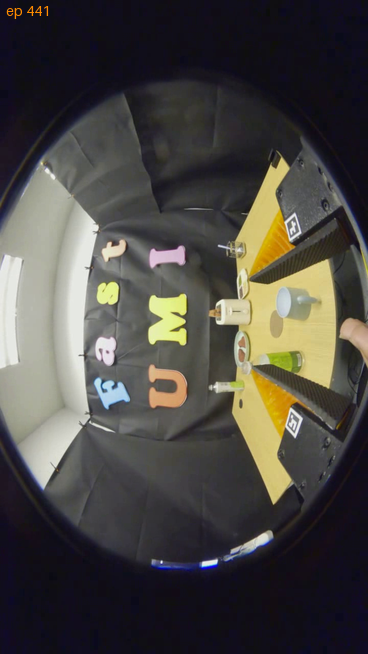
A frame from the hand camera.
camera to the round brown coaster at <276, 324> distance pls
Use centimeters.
46.9
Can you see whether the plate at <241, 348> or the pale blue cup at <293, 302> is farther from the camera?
plate
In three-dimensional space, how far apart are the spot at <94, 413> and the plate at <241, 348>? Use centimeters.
146.2
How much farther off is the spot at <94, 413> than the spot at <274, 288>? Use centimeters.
59.0
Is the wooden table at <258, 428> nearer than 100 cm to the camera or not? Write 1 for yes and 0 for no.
1
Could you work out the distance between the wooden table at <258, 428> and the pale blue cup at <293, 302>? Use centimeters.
54.2
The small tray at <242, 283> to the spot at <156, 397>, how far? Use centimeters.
96.5
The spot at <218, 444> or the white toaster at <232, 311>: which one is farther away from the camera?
spot at <218, 444>
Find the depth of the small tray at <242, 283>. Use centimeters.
81.5
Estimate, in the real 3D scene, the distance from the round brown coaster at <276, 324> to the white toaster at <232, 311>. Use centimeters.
29.3
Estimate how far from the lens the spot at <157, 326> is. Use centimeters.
109.2
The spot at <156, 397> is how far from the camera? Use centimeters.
105.5
